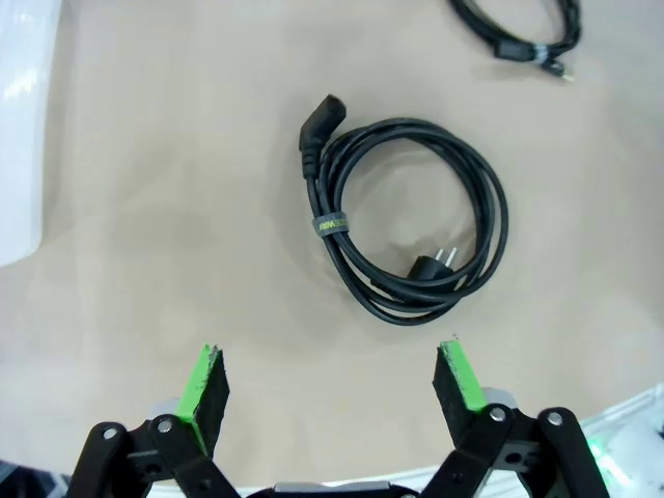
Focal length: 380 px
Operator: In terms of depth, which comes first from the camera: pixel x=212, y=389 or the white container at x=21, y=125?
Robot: Pixel x=212, y=389.
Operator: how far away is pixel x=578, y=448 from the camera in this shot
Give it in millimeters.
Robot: 74 mm.
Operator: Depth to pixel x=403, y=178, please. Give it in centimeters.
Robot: 28.3 cm.
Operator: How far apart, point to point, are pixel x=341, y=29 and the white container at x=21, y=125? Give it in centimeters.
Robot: 30.8 cm.
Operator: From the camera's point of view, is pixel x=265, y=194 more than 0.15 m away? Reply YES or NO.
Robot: YES.
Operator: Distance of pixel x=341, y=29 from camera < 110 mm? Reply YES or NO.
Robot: NO.
